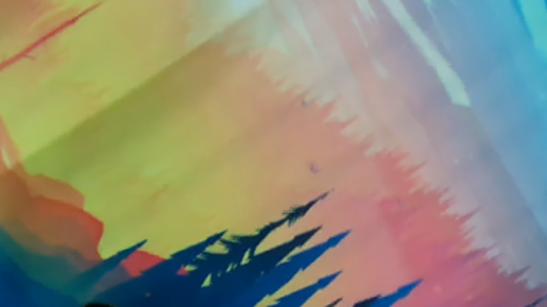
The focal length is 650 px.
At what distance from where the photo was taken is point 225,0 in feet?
1.13

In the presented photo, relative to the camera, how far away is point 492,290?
36.2 cm

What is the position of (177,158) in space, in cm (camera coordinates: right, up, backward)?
(-5.2, -0.3, -35.5)

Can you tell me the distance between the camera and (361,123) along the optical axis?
35.4cm

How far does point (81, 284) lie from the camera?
0.36m

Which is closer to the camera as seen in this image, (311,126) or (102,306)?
(102,306)

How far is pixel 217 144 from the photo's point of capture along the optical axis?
1.163ft

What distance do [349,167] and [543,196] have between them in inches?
4.16

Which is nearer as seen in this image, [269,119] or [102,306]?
[102,306]

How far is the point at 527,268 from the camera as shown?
36.1 cm

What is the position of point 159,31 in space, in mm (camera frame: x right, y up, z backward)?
(-60, 64, -347)

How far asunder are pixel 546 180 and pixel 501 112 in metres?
0.04

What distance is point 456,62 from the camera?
0.35 m

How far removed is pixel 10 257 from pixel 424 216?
0.23 m

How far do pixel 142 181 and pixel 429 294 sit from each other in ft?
0.56

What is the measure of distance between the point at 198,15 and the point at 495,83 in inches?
6.31

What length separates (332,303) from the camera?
1.192 feet

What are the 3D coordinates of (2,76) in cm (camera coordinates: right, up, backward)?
(-14.4, 4.1, -34.8)

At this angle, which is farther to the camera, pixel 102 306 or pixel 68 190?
pixel 68 190

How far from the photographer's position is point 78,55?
348 millimetres

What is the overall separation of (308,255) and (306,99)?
0.09 metres
